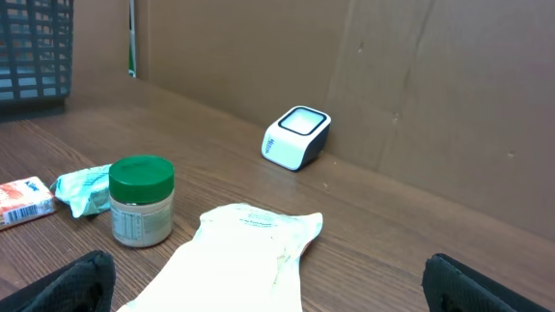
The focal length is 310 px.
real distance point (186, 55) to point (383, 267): 0.763 m
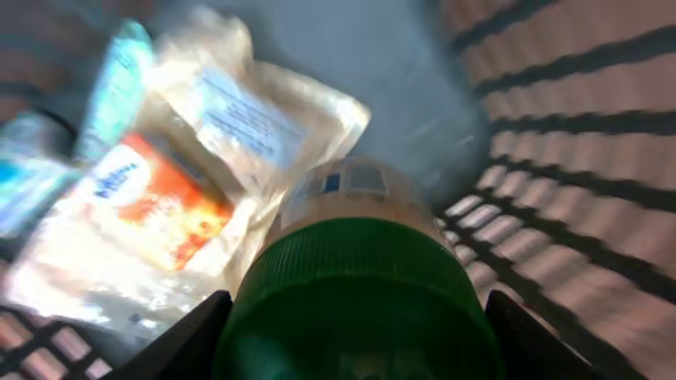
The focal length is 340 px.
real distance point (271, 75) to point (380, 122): 0.088 m
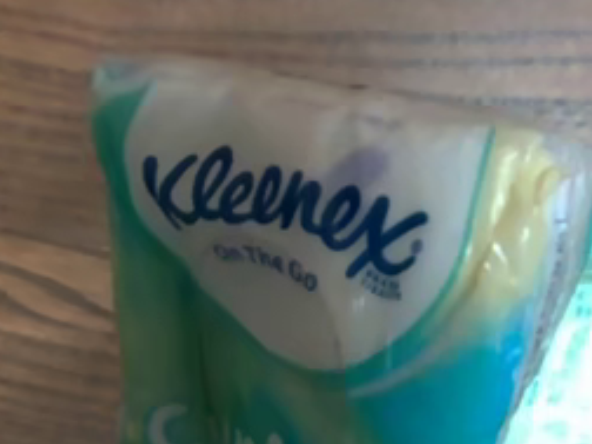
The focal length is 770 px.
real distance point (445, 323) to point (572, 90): 0.118 m
